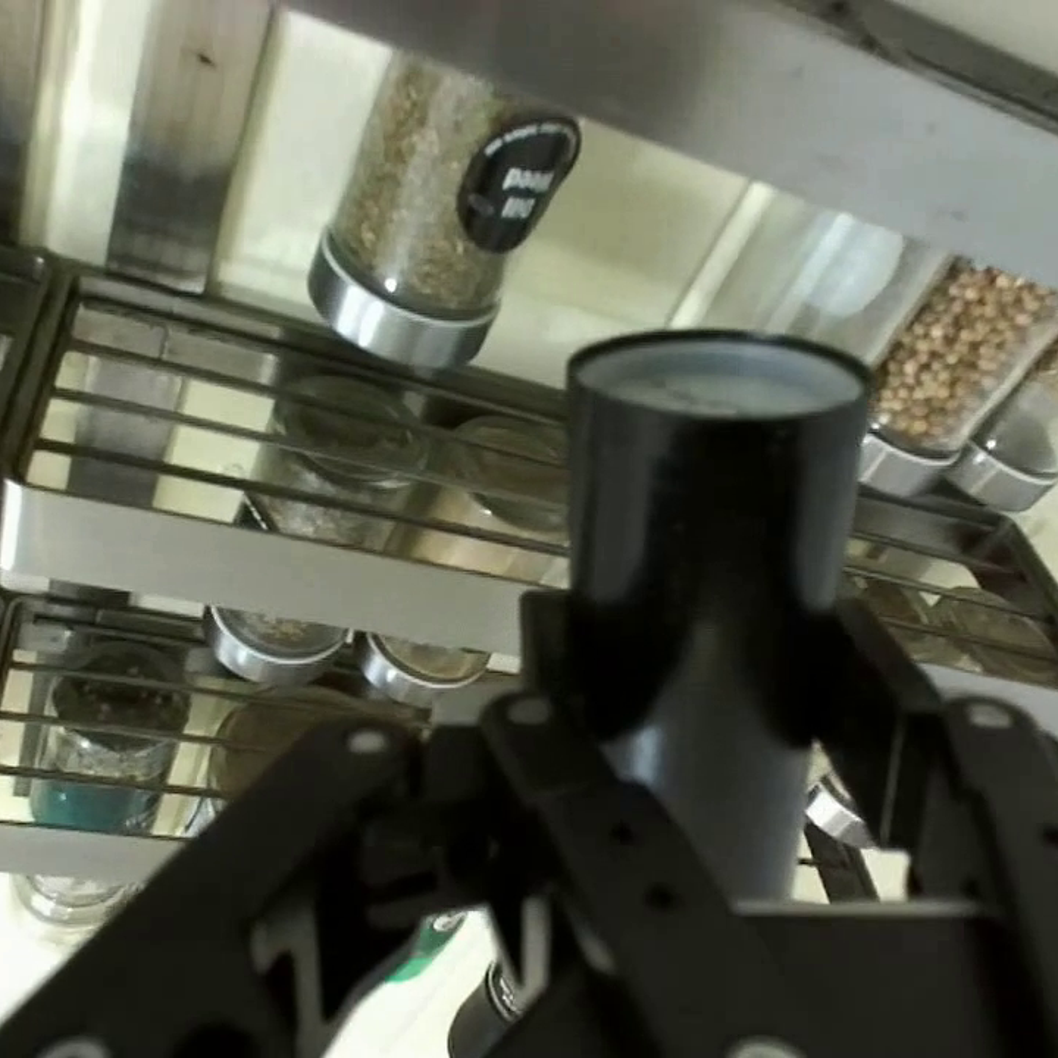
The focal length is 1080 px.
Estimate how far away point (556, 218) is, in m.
0.278
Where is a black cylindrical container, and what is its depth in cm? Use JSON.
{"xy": [717, 416], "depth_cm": 12.2}
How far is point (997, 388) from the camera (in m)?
0.268
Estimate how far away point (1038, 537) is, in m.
0.382
